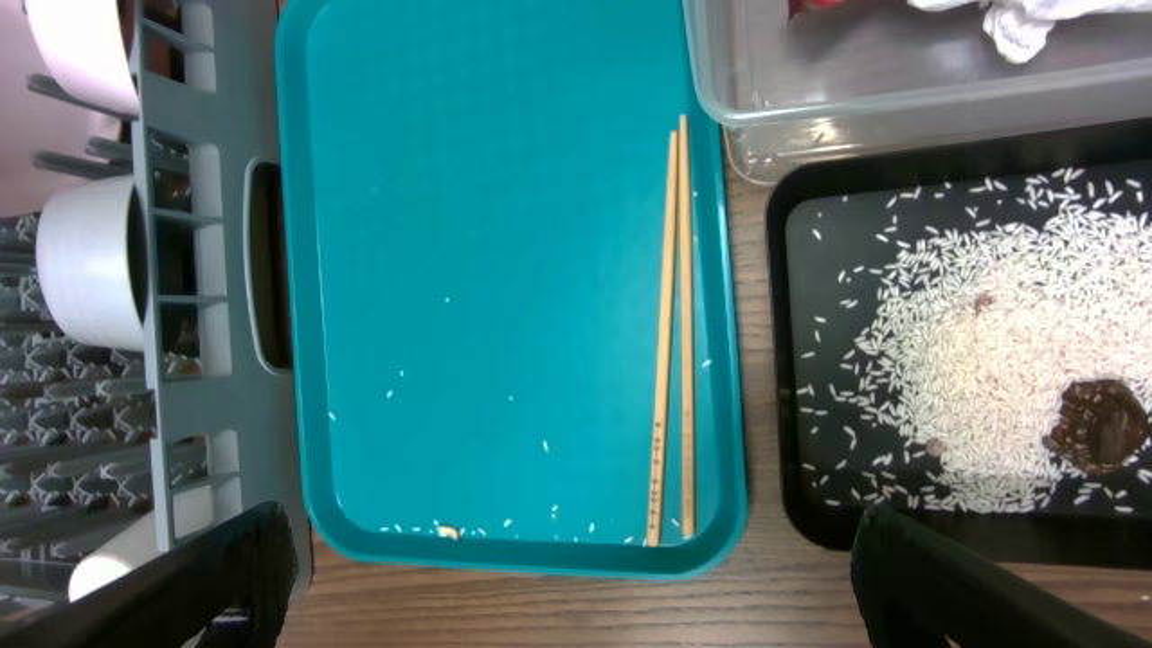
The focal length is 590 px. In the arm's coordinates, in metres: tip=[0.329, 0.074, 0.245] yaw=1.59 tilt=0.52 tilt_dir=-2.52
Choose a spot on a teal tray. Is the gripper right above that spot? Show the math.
Teal tray: at (477, 114)
Going straight down, the gripper lands at: (708, 380)
Offset right in the picture ≈ -0.147 m
Offset up in the picture ≈ 0.167 m
Picture right, in the arm's axes = (cos(yaw), sin(yaw)) = (cos(1.59), sin(1.59)) = (-0.019, 1.000)
Picture up, in the arm's axes = (-sin(yaw), cos(yaw)) = (-1.000, -0.019)
Move = offset right · picture right + offset up · picture up = -0.147 · (-0.019, 1.000) + 0.167 · (-1.000, -0.019) = (-0.164, -0.150) m
Target = tip + move = (0.329, 0.074) + (-0.164, -0.150) = (0.165, -0.076) m
Distance to move = √((-0.164)² + (-0.150)²) = 0.222 m
Lined up (within 0.02 m)? 0.222 ≥ 0.02, so no
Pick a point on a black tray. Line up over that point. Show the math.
Black tray: at (1057, 537)
Going straight down, the gripper lands at: (708, 380)
Offset right in the picture ≈ 0.163 m
Offset up in the picture ≈ -0.066 m
Picture right, in the arm's axes = (cos(yaw), sin(yaw)) = (cos(1.59), sin(1.59)) = (-0.019, 1.000)
Picture up, in the arm's axes = (-sin(yaw), cos(yaw)) = (-1.000, -0.019)
Move = offset right · picture right + offset up · picture up = 0.163 · (-0.019, 1.000) + (-0.066) · (-1.000, -0.019) = (0.063, 0.164) m
Target = tip + move = (0.329, 0.074) + (0.063, 0.164) = (0.392, 0.238) m
Distance to move = √(0.063² + 0.164²) = 0.176 m
Already lined up (within 0.02 m)? 0.176 ≥ 0.02, so no
